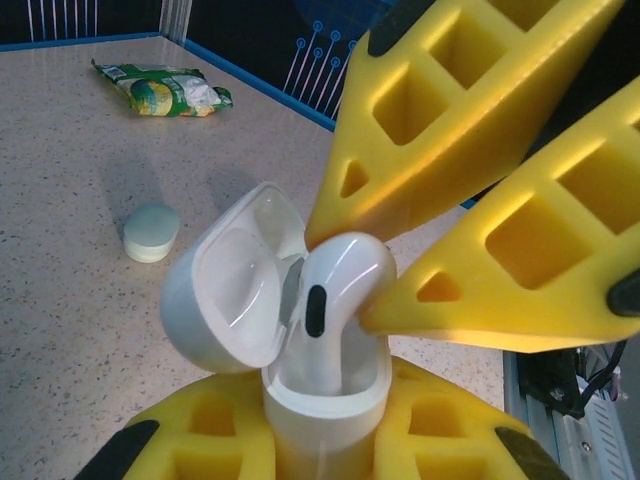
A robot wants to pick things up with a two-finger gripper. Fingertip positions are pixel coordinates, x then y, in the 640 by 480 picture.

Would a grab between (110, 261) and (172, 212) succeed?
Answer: Yes

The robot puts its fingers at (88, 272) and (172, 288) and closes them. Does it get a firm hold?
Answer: No

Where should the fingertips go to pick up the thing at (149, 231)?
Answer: [[114, 228], [186, 247]]

